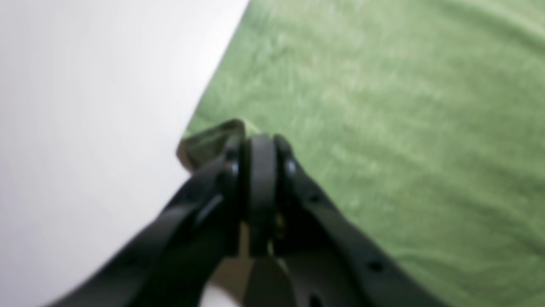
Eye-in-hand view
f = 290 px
1. What is the distance between the camera and the spot at column 111, row 56, in millimeters? Number only.
176
2. Is it the spot at column 72, row 148 or the spot at column 387, row 137 that's closer to the camera?
spot at column 72, row 148
3. Is the spot at column 4, row 285 further away from the camera than the spot at column 465, row 81? Yes or no?
No
4. please estimate depth for the spot at column 83, row 73
Give it in millimeters. Number only.
170
5. Less than 400 mm between the lens and the spot at column 58, row 26? Yes or no?
Yes
